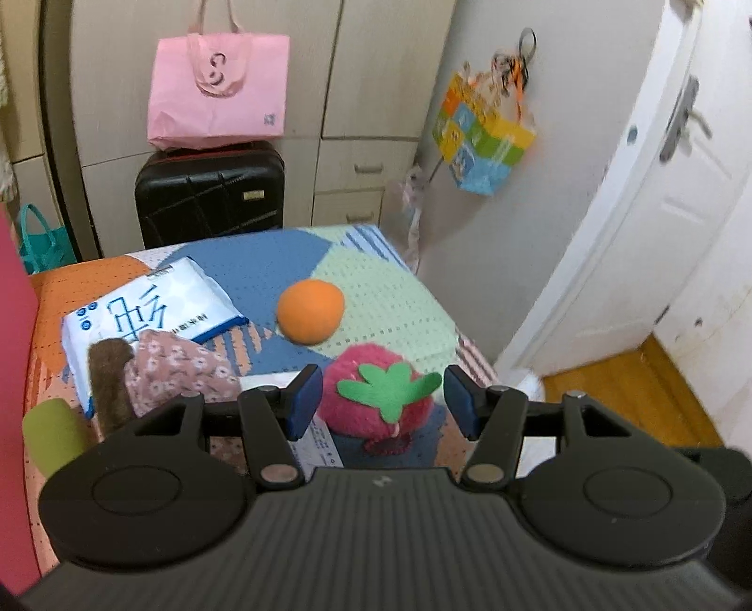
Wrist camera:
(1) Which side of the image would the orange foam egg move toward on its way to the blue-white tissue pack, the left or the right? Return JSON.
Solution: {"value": "left"}
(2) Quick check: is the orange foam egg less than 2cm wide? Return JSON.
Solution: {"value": false}
